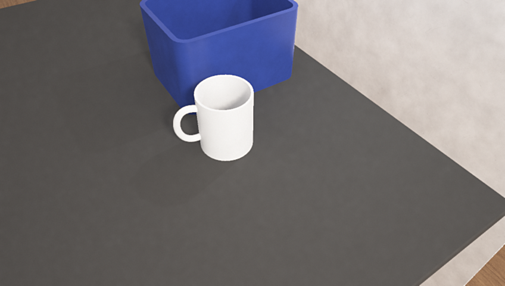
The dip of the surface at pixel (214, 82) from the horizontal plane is 90 degrees.
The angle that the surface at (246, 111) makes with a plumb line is 0 degrees.
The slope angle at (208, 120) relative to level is 90 degrees.
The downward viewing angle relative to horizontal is 46 degrees.
